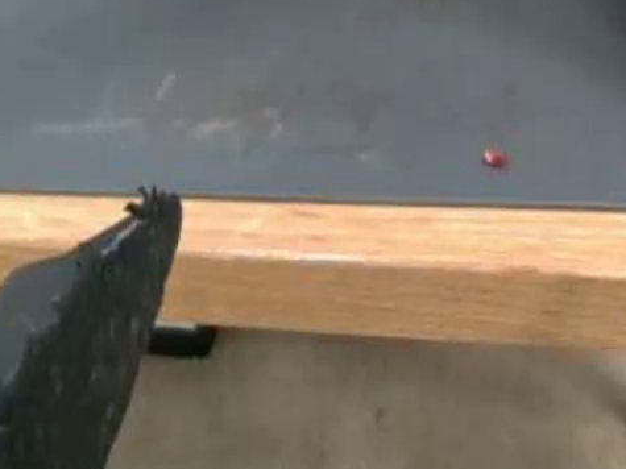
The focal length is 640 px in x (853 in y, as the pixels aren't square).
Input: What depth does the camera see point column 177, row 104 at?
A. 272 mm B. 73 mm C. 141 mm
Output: A
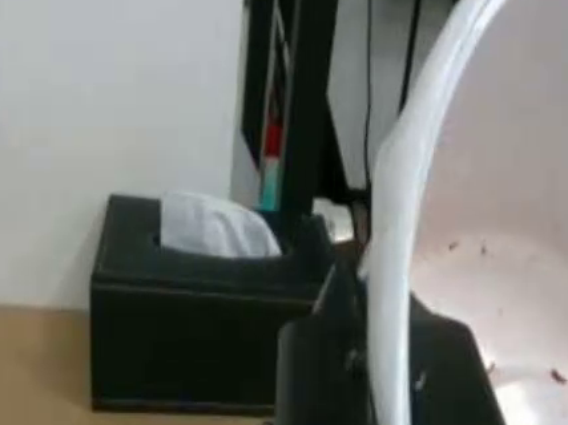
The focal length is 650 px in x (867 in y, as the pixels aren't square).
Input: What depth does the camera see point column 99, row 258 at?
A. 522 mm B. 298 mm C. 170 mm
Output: A
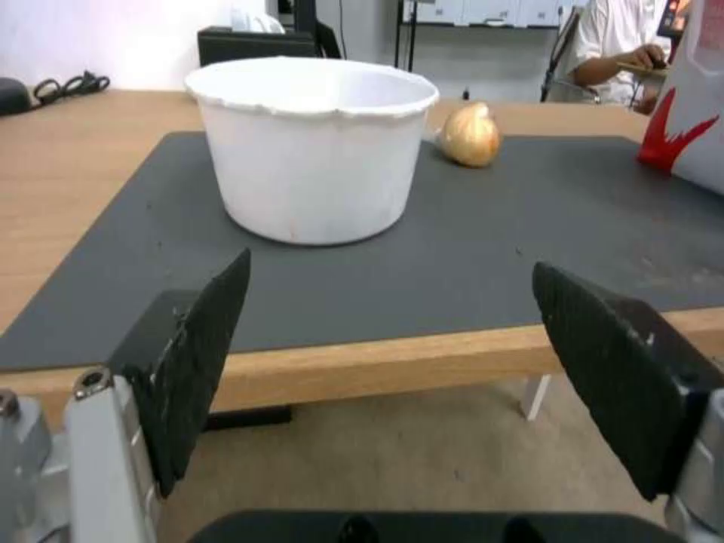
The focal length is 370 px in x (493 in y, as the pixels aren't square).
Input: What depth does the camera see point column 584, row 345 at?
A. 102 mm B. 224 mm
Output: A
